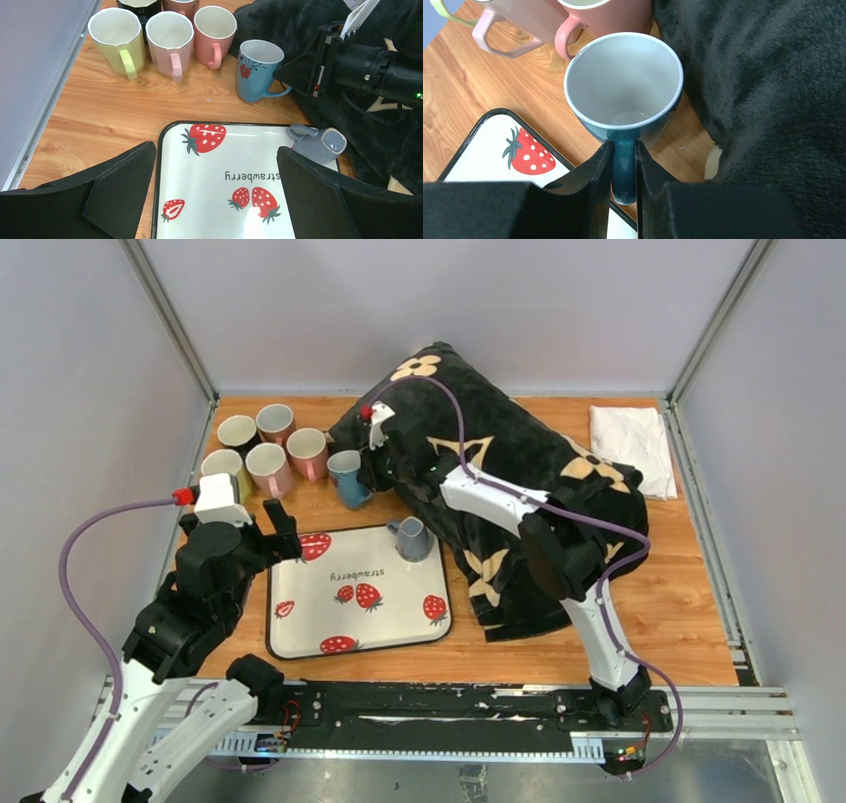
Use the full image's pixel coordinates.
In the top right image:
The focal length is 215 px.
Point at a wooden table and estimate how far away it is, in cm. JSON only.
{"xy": [487, 75], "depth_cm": 32.0}
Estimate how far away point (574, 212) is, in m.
0.051
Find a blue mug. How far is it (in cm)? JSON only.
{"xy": [624, 80], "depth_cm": 19.0}
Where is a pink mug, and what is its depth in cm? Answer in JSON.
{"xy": [608, 15], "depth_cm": 17.8}
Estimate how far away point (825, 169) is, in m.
0.064
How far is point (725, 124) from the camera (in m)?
0.132
